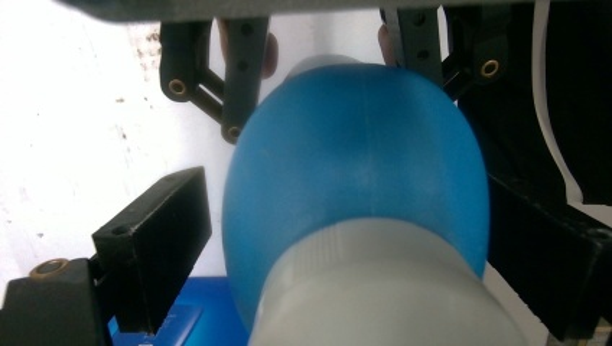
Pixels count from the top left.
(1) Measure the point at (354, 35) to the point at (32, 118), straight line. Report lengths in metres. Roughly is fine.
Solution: about 0.29 m
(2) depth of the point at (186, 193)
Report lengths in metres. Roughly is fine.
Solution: about 0.11 m
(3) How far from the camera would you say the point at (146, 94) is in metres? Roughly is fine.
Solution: about 0.27 m
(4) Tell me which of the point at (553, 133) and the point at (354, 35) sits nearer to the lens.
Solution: the point at (354, 35)
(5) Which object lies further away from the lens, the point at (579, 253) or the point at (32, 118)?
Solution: the point at (32, 118)
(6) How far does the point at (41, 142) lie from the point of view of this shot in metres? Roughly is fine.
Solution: about 0.29 m
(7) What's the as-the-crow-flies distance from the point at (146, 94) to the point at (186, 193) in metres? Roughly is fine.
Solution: about 0.20 m
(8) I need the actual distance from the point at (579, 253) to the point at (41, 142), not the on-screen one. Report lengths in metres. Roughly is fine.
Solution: about 0.38 m
